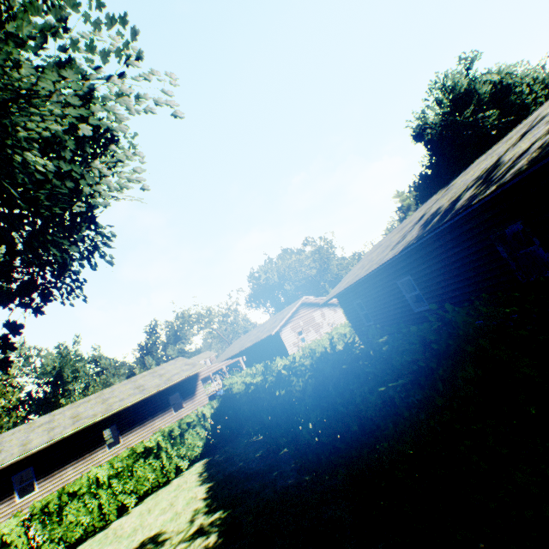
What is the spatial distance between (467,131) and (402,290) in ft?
155

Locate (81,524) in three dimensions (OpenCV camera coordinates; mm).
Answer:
(-7708, 9963, 10938)

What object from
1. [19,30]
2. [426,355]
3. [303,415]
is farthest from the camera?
[19,30]

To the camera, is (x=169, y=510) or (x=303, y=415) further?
(x=169, y=510)

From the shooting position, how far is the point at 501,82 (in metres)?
49.4

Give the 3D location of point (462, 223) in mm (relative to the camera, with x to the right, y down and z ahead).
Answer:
(6034, -1636, 8797)

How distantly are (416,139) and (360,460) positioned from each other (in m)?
67.6

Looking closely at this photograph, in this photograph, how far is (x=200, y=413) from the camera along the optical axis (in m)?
15.1

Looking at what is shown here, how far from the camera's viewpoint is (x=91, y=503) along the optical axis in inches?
447

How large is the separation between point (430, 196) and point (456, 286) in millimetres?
60849

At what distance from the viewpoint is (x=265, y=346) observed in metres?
31.7

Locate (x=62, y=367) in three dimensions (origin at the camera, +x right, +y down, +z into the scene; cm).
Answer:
(-6158, 2700, 7962)

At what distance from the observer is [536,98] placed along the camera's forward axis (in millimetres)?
50875

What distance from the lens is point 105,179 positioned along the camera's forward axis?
10664 mm

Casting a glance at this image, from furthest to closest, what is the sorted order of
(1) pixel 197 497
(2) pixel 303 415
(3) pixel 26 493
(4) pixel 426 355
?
1. (3) pixel 26 493
2. (1) pixel 197 497
3. (2) pixel 303 415
4. (4) pixel 426 355

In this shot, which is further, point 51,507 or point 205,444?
point 205,444

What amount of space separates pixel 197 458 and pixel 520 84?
70.1 m

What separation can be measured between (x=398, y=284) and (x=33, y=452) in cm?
2528

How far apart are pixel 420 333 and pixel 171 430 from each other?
14684 mm

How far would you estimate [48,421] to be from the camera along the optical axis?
70.4 ft

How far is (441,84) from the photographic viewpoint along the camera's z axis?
4631 cm

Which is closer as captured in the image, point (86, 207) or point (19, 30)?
point (19, 30)

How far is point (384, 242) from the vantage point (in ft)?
56.1
